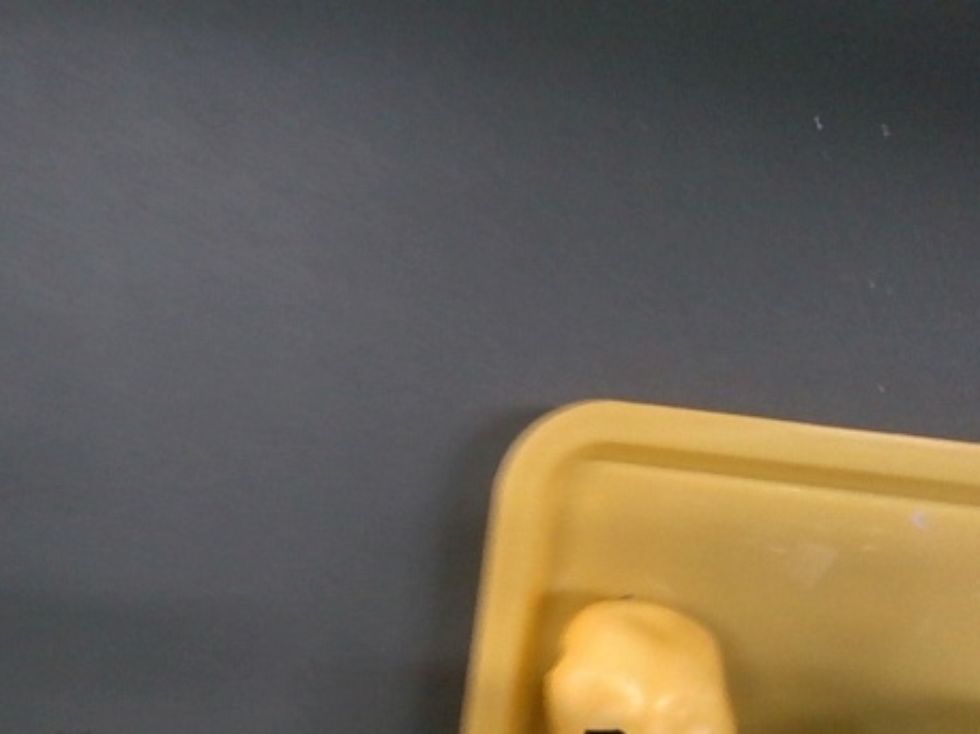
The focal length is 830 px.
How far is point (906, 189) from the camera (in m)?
0.290
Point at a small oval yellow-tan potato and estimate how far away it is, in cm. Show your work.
Location: (637, 668)
Edge pixels: (551, 729), (727, 701)
Size in pixels = sqrt((727 - 551)^2 + (729 - 701)^2) = 178 px
Physical size ≈ 6.3 cm
Distance = focal length * physical size / size in pixels = 830 * 6.3 / 178 = 29.4 cm
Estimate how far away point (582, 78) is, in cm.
29.3
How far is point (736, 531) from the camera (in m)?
0.307
